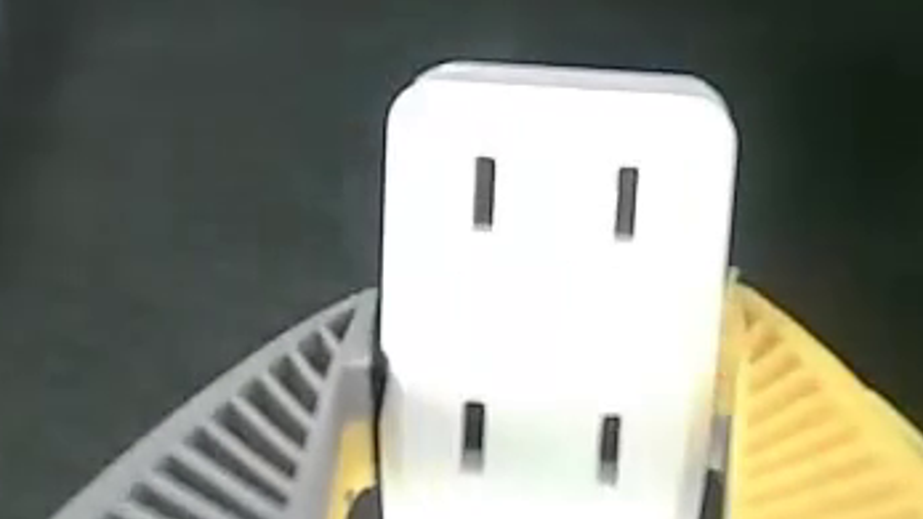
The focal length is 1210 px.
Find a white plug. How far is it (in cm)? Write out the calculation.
Position in the image: (557, 200)
Edges: (386, 357), (713, 373)
Span in the image = √((713 − 386)² + (373 − 357)²) = 327 px
Real span ≈ 3.0 cm
Distance from the camera = focal length × real span ÷ span in the image = 1210 × 3.0 ÷ 327 = 11.1 cm
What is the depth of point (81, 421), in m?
0.15
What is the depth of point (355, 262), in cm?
14.5
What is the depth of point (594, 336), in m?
0.11
